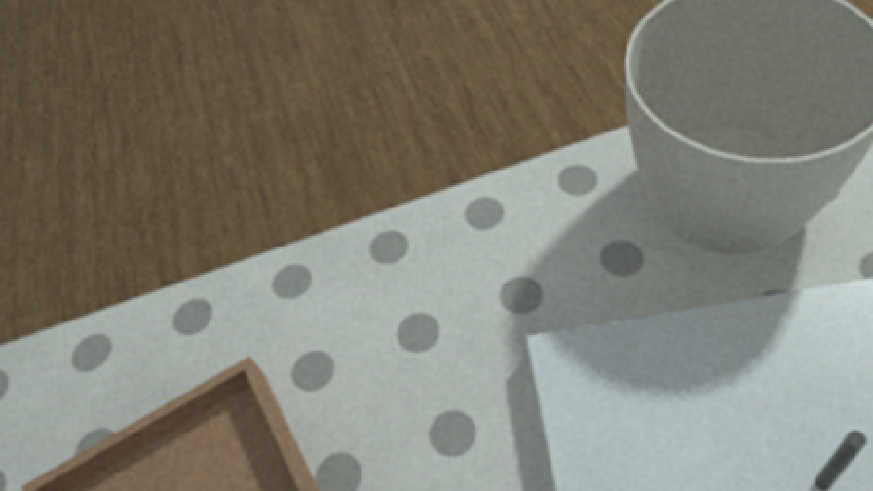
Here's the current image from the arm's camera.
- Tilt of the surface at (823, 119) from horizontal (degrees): 78
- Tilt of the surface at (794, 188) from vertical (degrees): 4
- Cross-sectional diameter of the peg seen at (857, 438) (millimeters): 6
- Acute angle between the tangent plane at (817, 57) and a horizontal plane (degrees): 83
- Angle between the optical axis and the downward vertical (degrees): 34
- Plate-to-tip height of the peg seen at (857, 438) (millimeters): 45
